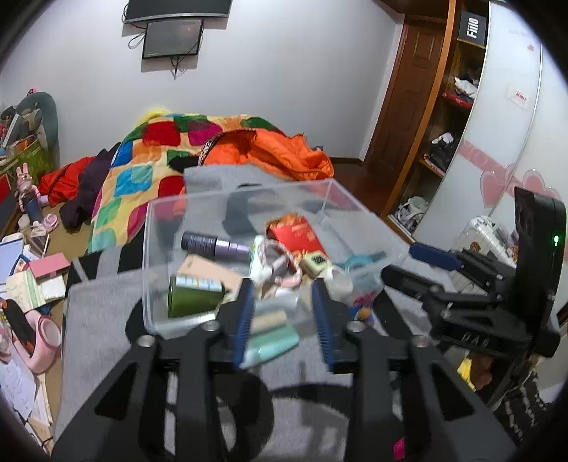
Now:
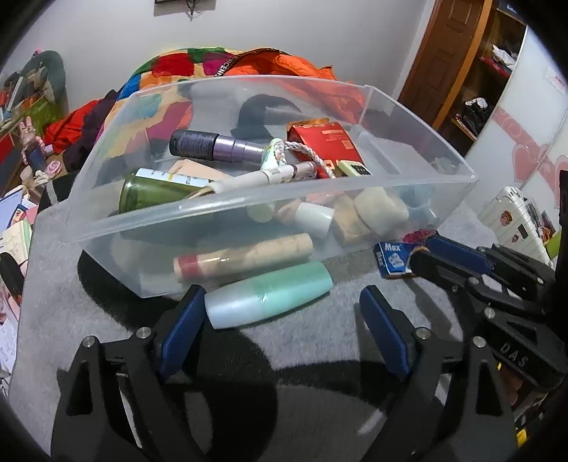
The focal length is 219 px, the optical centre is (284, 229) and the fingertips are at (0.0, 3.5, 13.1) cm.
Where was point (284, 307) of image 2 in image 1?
[272, 355]
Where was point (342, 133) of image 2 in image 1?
[307, 226]
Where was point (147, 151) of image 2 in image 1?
[161, 243]
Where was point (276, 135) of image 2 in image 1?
[258, 227]
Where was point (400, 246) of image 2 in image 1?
[351, 307]
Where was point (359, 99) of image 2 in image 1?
[321, 191]
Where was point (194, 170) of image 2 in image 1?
[204, 269]
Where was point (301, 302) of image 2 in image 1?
[282, 351]
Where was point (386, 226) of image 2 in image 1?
[337, 298]
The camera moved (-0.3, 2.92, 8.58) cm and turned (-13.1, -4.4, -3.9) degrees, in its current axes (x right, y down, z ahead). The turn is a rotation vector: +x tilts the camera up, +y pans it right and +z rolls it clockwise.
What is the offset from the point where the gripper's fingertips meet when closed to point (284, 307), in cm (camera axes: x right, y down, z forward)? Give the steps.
Same point in image 1: (272, 355)
Lens distortion: too large to triangulate
Depth ≈ 11.2 cm
Right of the camera ≈ 0.0 cm
Down from the camera ≈ 4.2 cm
From the fingertips = (right, down, depth) - fingertips = (0.0, 4.2, 11.2) - (0.0, 3.5, 13.1) = (0.0, 0.7, -1.9) cm
Is that point where the fingertips would close? yes
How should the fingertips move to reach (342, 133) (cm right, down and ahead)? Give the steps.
Same point in image 1: (307, 226)
Lens distortion: too large to triangulate
Depth ≈ 20.1 cm
Right of the camera ≈ 5.9 cm
Down from the camera ≈ -9.7 cm
From the fingertips = (right, down, depth) - fingertips = (5.9, -9.7, 20.1) - (0.0, 3.5, 13.1) = (5.9, -13.2, 7.0) cm
Is that point where the fingertips would close? no
